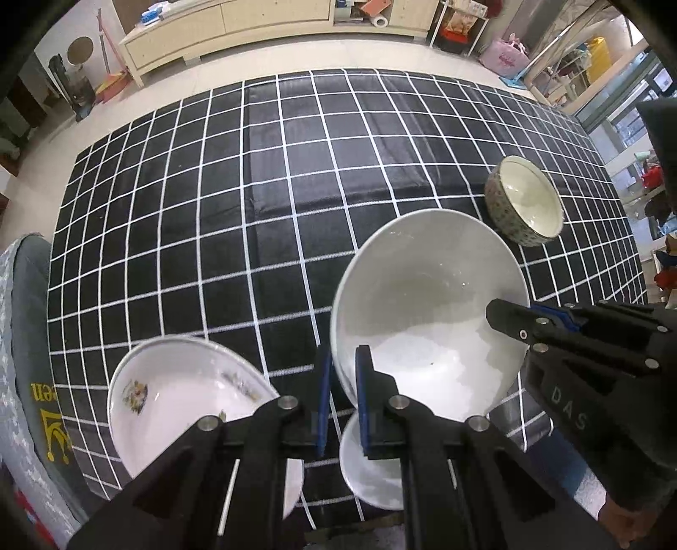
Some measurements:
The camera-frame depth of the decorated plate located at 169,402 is 18.9 cm.
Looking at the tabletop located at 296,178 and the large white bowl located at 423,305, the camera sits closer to the large white bowl.
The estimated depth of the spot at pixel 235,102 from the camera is 27.8 cm.
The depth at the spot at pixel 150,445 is 16.9 cm.
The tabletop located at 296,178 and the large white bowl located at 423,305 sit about 18.9 cm from each other.
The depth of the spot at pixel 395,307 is 15.5 cm.
